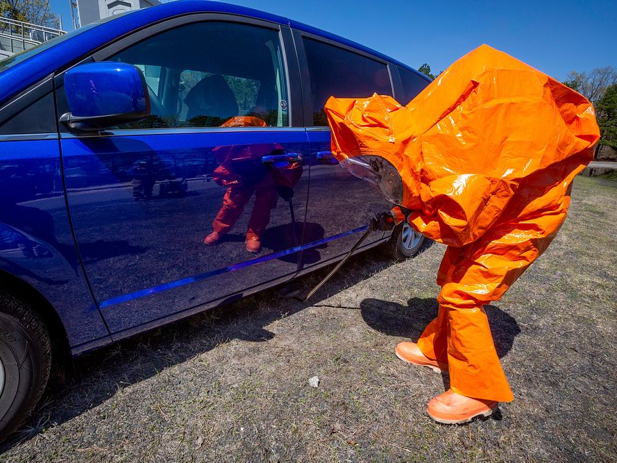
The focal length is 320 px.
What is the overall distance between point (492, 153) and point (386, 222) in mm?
695

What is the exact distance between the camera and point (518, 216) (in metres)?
1.51

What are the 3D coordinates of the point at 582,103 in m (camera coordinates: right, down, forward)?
(1.22, -0.57, 1.47)

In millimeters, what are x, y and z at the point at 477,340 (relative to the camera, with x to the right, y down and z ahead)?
(808, 522, 1567)

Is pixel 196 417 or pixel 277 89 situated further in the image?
pixel 277 89

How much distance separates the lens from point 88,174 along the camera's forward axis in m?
1.26

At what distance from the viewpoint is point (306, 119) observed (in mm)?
2090

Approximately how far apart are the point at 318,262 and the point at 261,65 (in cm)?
137

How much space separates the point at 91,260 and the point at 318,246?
1.42 meters

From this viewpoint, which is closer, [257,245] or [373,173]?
[373,173]

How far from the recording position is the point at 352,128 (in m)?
1.48

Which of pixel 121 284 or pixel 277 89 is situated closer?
pixel 121 284

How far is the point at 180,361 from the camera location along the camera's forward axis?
1.89 m

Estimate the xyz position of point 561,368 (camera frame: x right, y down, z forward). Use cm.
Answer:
(162, 88, 211)

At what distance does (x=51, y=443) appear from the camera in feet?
4.54

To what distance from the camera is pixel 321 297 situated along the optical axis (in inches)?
108

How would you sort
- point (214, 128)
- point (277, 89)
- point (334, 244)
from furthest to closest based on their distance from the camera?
point (334, 244) > point (277, 89) > point (214, 128)

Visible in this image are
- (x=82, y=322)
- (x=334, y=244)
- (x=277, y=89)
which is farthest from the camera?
(x=334, y=244)

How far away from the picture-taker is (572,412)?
177 centimetres

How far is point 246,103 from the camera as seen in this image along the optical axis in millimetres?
1892

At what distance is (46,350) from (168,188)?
2.78 ft

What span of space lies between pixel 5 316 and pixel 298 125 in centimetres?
169

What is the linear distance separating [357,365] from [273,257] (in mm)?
840
